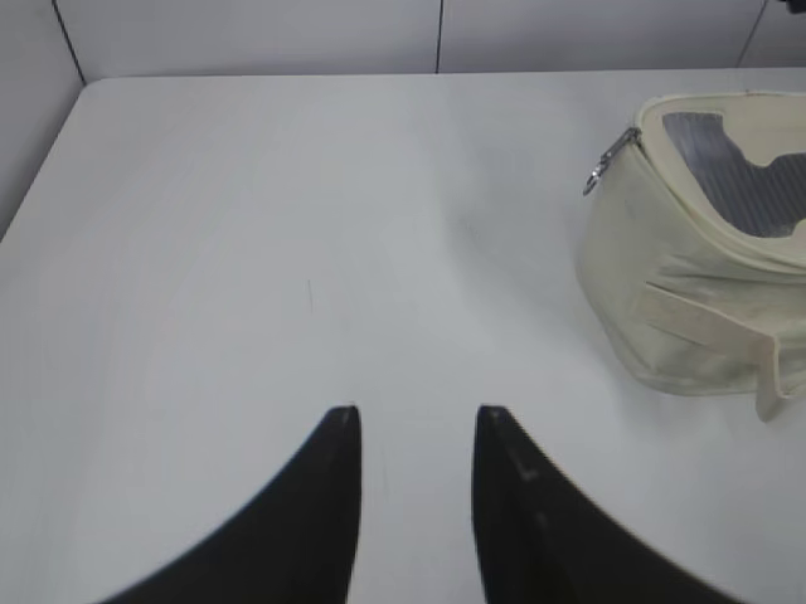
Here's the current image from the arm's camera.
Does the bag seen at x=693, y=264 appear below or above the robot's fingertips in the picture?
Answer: Above.
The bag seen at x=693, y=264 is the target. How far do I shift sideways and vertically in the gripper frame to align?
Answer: Right: 140 millimeters, down: 30 millimeters.
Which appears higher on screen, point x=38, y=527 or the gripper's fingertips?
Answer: The gripper's fingertips.
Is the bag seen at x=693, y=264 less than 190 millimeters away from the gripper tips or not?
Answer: No.
